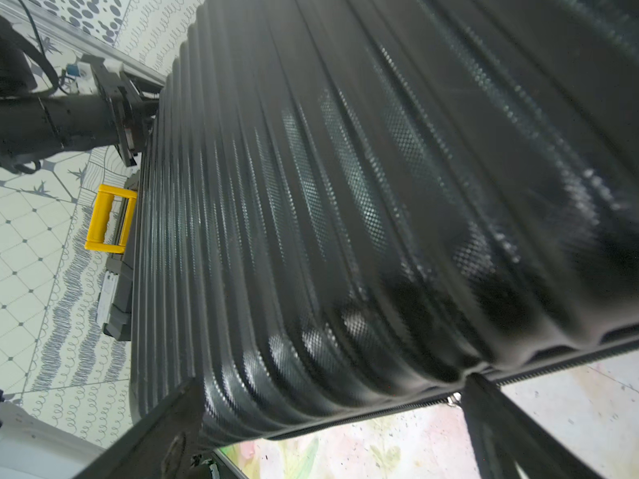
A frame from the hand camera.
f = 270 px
* **farther from lens, the spot at pixel [61, 75] or the spot at pixel [210, 413]:** The spot at pixel [61, 75].
* **the spot at pixel [15, 116] depth from viewpoint:** 280 millimetres.
* **the spot at pixel [360, 450] to the spot at pixel [558, 448] straight line:** 304 millimetres.
* **the spot at pixel [270, 379] range from camera:** 113 millimetres.
* **less depth (the spot at pixel [558, 448] vs the spot at pixel [360, 450]):** The spot at pixel [558, 448].
* **camera depth of the spot at pixel [566, 52]:** 63 millimetres.
* **the spot at pixel [61, 75] / the spot at pixel [566, 52] distance:** 874 millimetres.
